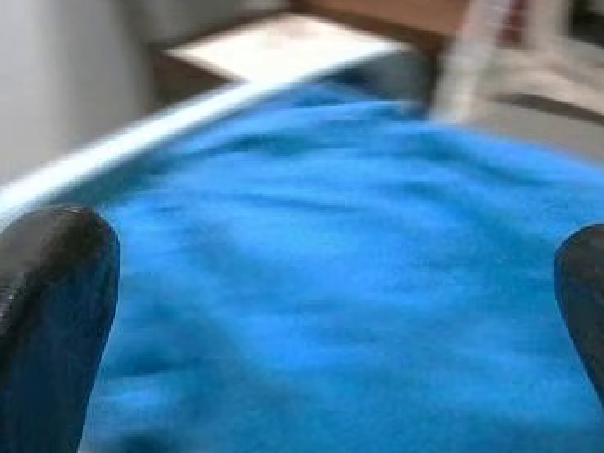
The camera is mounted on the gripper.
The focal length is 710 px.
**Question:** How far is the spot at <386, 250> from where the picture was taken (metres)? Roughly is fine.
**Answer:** 0.31

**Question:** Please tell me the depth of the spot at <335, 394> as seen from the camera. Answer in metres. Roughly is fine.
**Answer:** 0.26

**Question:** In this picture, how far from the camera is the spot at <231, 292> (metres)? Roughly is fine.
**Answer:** 0.32

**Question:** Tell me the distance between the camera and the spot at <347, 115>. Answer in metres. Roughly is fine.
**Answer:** 0.44

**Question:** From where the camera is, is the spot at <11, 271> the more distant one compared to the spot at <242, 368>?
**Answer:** No

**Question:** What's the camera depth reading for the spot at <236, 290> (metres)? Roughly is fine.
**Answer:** 0.32

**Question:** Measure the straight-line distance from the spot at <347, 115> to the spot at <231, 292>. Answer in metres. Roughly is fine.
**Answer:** 0.17

